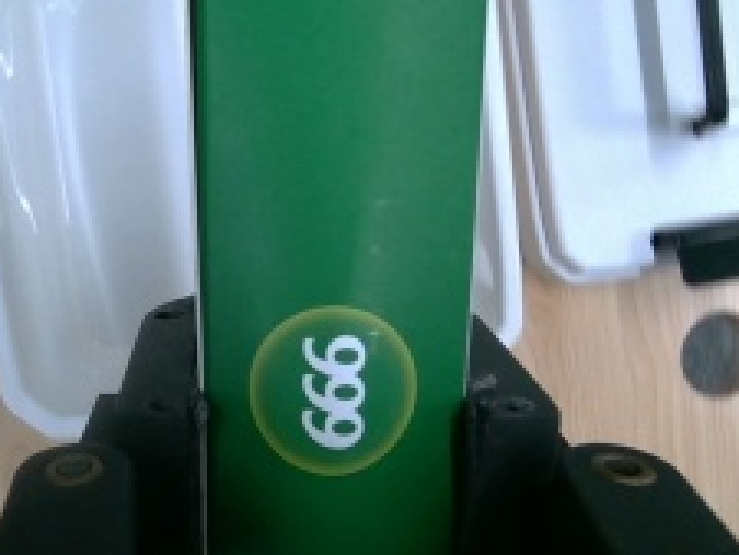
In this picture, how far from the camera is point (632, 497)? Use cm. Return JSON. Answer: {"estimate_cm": 7.2}
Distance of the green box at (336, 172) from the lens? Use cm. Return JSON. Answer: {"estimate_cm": 7.5}
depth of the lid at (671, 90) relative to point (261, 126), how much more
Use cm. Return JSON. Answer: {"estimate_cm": 31.6}
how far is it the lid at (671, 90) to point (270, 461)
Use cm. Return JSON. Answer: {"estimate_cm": 36.6}
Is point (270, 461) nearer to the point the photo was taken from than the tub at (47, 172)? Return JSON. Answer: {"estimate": true}
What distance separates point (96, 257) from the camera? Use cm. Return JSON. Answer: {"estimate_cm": 33.5}
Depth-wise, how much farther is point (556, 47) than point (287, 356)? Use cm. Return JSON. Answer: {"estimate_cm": 29.5}
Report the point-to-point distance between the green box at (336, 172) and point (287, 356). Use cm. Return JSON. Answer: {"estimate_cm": 2.0}
